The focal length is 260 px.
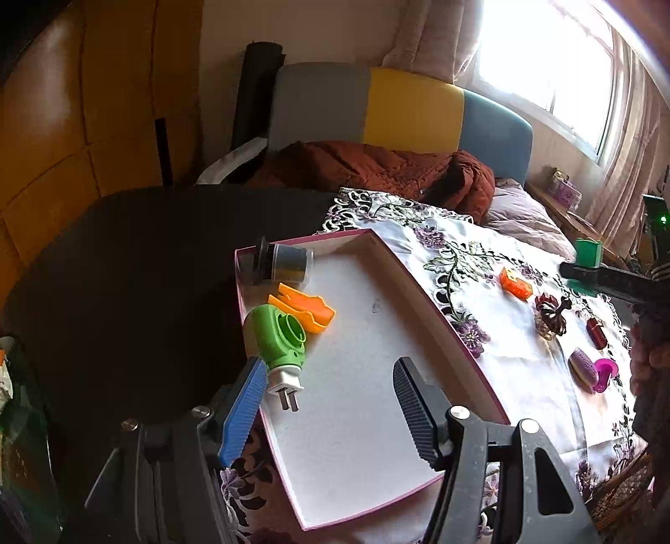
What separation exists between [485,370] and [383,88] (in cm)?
97.8

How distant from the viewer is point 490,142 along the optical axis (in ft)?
2.49

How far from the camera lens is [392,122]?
2.583 feet

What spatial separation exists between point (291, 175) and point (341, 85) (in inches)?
17.39

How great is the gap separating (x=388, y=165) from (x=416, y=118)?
0.952 feet

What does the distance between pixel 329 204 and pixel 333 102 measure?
641 millimetres

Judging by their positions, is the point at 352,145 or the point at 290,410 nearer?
the point at 290,410

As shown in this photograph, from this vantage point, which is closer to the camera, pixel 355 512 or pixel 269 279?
pixel 355 512

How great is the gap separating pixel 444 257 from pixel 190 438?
15.80 inches

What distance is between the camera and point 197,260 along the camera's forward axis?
32.4 centimetres

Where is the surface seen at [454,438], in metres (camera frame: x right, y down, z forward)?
(0.038, 0.045, 0.063)

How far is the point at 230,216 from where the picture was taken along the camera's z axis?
1.338 feet

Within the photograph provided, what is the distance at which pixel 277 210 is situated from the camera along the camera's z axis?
42.7cm

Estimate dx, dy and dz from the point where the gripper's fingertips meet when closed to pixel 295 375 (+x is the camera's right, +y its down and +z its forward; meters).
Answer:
(-0.026, 0.031, 0.063)

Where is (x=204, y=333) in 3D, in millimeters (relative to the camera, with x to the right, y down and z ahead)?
(-131, 43, 245)

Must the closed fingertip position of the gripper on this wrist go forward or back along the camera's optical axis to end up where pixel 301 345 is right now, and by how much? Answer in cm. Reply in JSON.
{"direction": "forward", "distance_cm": 8.7}

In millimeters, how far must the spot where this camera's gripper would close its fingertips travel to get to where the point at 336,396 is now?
98

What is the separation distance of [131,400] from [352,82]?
1.08 meters

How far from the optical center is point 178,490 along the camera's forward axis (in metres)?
0.04

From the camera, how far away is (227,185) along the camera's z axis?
1.638ft

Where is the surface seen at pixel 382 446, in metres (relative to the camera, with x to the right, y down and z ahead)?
(0.043, 0.125, 0.180)

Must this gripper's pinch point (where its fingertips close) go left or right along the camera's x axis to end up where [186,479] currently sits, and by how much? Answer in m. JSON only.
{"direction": "left", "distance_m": 0.035}

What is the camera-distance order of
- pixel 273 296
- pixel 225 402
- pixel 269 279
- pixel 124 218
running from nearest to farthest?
1. pixel 225 402
2. pixel 273 296
3. pixel 269 279
4. pixel 124 218

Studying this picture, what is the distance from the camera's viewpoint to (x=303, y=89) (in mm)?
762

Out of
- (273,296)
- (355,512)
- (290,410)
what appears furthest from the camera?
(273,296)

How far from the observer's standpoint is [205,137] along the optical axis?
1114mm

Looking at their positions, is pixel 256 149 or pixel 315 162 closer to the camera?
pixel 315 162
